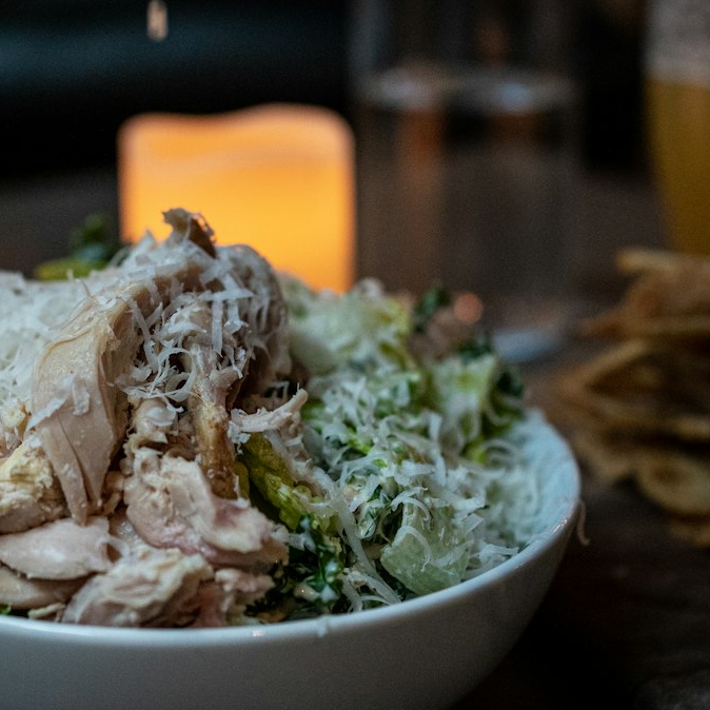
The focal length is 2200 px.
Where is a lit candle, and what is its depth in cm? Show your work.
Location: (248, 183)
Opposite edges: (118, 149), (352, 212)
Apparent size = √((352 - 118)² + (212 - 149)²) = 242 px
Real size ≈ 8.6 cm
Distance from the camera = focal length · real size / apparent size = 2200 · 8.6 / 242 = 78.2 cm
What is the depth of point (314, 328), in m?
0.536
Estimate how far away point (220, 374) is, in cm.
47.1
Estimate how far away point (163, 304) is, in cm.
48.5
